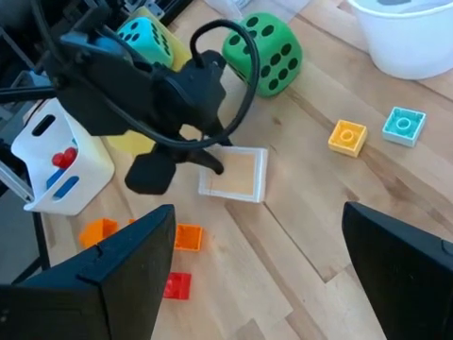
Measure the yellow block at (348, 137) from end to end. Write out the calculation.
Actual span ≈ 3.6 cm
Endpoints: (332, 132), (363, 143)
Apparent span = √((363 - 332)² + (143 - 132)²) = 33 px
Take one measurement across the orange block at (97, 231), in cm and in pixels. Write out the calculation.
Actual span ≈ 6.1 cm
Endpoints: (79, 240), (116, 222)
Apparent span = √((116 - 79)² + (240 - 222)²) = 41 px
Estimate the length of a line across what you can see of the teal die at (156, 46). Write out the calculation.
Actual span ≈ 9.9 cm
Endpoints: (128, 23), (173, 61)
Apparent span = √((173 - 128)² + (61 - 23)²) = 59 px
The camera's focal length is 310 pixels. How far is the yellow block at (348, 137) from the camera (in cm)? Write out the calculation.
Distance from the camera = focal length · actual span / apparent span = 310 · 3.6 / 33 = 33.8 cm
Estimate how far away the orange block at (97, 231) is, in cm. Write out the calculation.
Distance from the camera = focal length · actual span / apparent span = 310 · 6.1 / 41 = 46.1 cm
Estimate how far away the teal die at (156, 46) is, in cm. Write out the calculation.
Distance from the camera = focal length · actual span / apparent span = 310 · 9.9 / 59 = 52.0 cm
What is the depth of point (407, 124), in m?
0.320
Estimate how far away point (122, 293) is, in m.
0.066
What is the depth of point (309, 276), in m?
0.330
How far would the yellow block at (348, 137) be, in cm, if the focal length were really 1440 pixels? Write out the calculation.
Distance from the camera = focal length · actual span / apparent span = 1440 · 3.6 / 33 = 157.1 cm
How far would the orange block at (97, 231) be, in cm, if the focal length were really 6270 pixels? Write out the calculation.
Distance from the camera = focal length · actual span / apparent span = 6270 · 6.1 / 41 = 932.9 cm
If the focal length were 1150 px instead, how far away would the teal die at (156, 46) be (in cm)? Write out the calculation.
Distance from the camera = focal length · actual span / apparent span = 1150 · 9.9 / 59 = 193.0 cm
